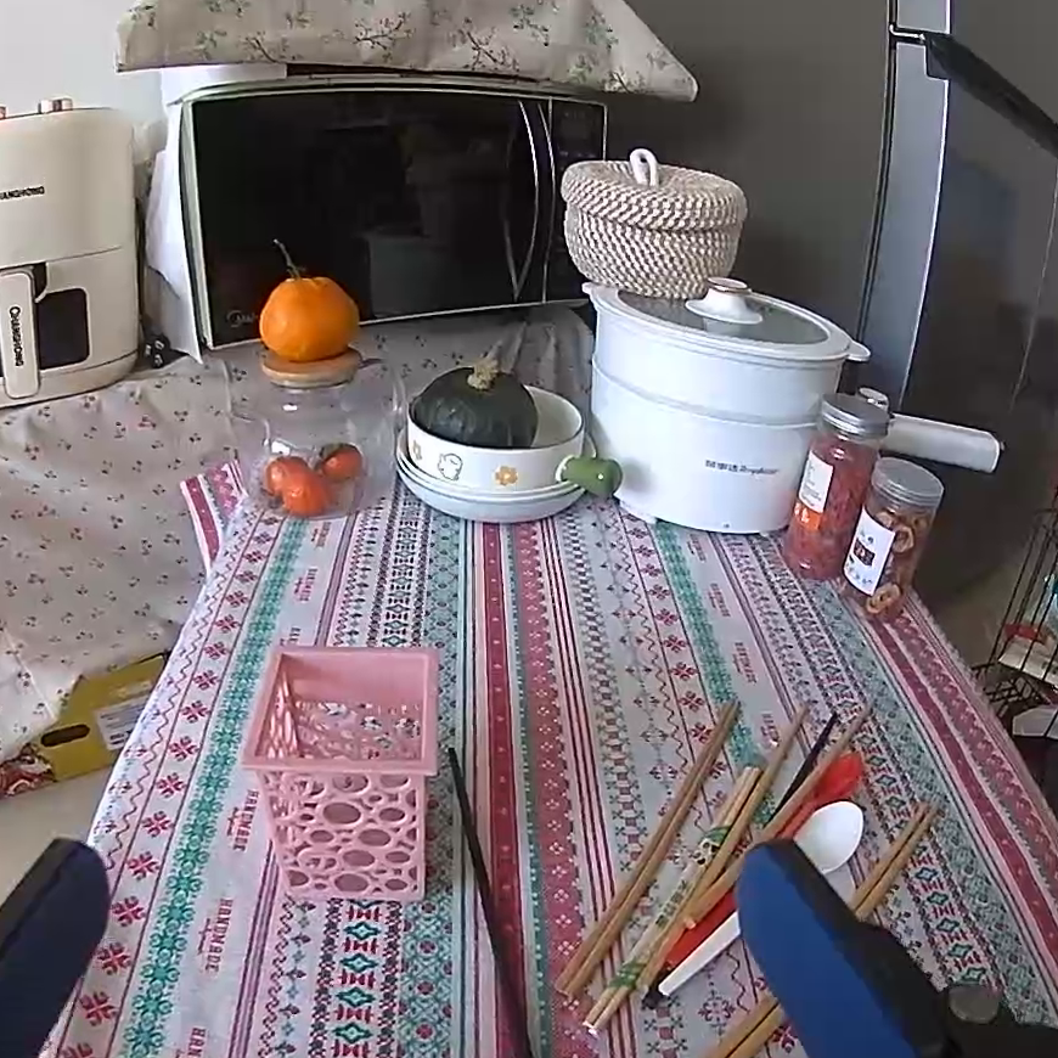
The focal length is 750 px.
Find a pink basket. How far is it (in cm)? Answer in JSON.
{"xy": [341, 815], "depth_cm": 30.5}
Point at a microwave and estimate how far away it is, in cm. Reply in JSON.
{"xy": [407, 190], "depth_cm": 62.9}
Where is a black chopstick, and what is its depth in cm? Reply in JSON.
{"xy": [502, 963], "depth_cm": 31.1}
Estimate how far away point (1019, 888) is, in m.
0.305
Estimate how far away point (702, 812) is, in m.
0.378
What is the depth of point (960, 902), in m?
0.311
